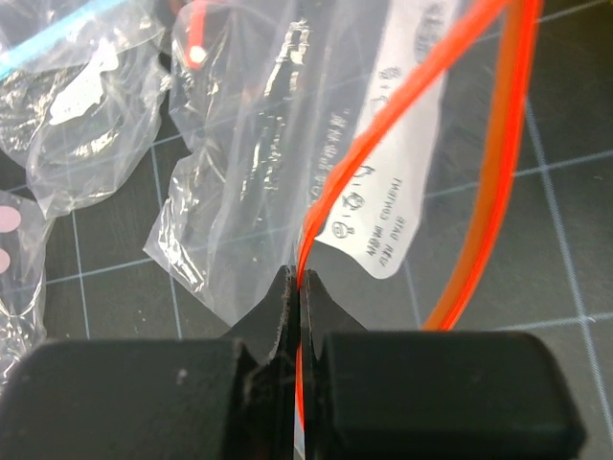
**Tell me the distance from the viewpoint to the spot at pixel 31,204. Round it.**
About 36 cm from the camera.

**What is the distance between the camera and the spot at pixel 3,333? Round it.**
The camera is 34 cm from the spot at pixel 3,333.

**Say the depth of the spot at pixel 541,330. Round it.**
The spot at pixel 541,330 sits about 26 cm away.

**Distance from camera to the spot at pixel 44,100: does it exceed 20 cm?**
Yep.

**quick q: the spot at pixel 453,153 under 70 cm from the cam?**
Yep.

